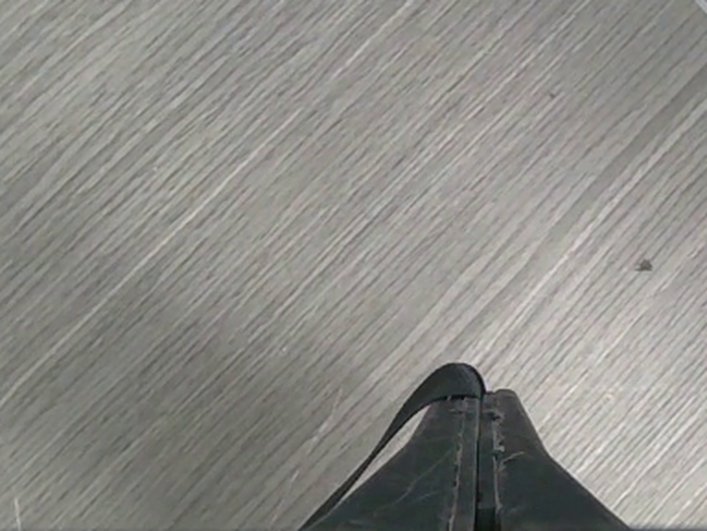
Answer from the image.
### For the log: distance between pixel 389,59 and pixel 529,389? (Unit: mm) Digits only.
112

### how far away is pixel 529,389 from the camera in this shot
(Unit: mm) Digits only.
243

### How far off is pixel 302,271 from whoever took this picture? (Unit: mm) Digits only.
248

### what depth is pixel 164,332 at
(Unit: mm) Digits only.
246

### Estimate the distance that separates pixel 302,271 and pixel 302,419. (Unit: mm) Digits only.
44

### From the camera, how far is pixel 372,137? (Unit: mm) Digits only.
252

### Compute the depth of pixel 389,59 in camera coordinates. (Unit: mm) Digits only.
254

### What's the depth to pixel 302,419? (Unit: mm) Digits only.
243

